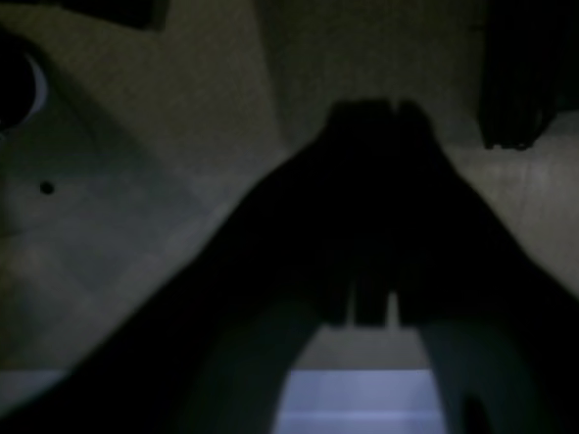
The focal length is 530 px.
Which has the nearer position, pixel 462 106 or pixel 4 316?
pixel 462 106

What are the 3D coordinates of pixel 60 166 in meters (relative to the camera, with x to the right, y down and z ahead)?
(-0.328, -0.077, 0.824)

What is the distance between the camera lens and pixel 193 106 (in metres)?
0.714

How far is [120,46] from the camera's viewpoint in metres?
0.676

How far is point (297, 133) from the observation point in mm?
712

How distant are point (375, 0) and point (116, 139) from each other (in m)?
0.410

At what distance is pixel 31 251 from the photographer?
96.3 centimetres

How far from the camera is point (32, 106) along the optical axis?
0.751 metres

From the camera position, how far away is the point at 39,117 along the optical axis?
2.531ft

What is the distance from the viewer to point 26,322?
1111mm

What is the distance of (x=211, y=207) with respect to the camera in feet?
2.704

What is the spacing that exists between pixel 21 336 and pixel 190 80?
0.726 m

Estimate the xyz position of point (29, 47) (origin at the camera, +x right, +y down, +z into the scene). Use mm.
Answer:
(-322, -215, 702)

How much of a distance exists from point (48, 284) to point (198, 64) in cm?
55.5

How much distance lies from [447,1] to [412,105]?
13.7 cm

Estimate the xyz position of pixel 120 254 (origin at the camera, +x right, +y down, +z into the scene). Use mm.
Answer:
(-271, 58, 930)

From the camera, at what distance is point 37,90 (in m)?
0.738

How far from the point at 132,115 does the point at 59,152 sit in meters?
0.142

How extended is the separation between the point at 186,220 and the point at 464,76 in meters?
0.470

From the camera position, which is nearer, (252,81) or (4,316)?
(252,81)
